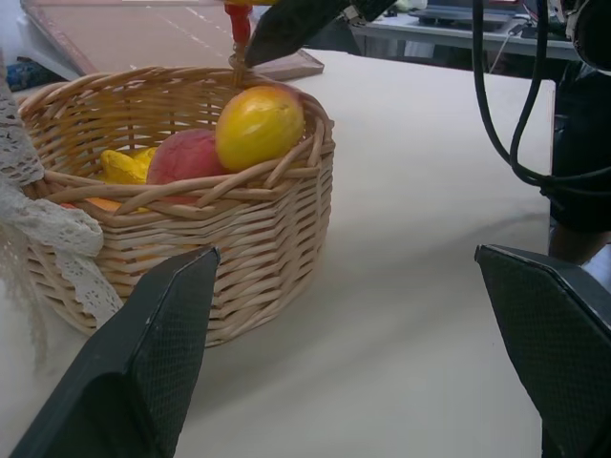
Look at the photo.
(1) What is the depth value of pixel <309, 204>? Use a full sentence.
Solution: The z-distance from the camera to pixel <309, 204> is 0.199 metres.
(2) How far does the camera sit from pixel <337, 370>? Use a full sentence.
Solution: Pixel <337, 370> is at a depth of 0.202 metres.
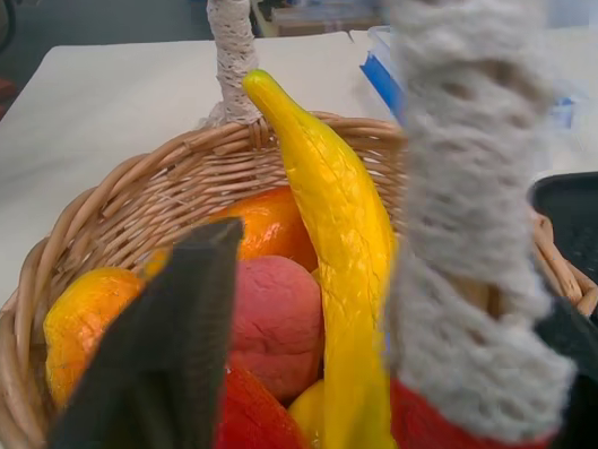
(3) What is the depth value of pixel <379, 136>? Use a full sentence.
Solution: The z-distance from the camera to pixel <379, 136> is 0.236 metres.
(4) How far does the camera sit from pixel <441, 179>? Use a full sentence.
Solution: Pixel <441, 179> is at a depth of 0.054 metres.
